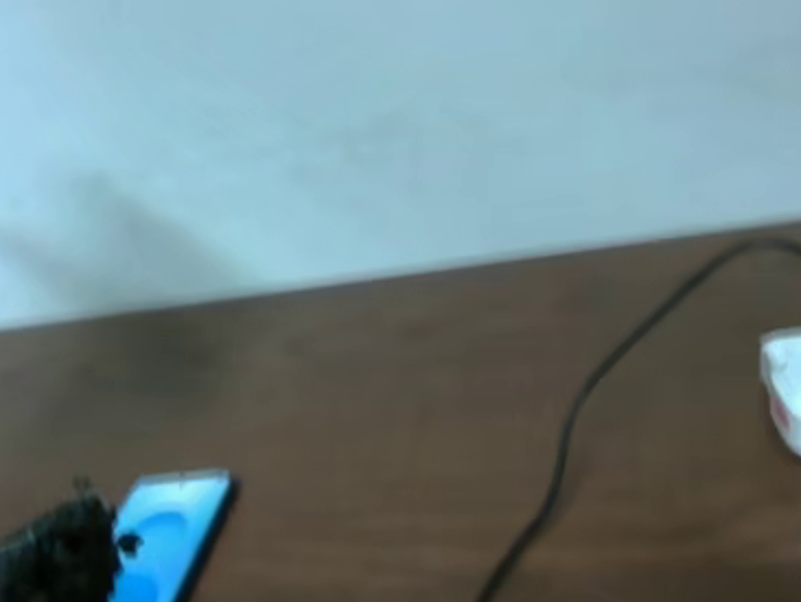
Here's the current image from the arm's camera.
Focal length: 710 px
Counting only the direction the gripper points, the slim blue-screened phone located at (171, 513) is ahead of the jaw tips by 10.3 in.
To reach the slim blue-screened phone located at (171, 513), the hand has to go left.
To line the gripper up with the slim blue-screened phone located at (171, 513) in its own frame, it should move 6.4 in to the left and 9.4 in down.
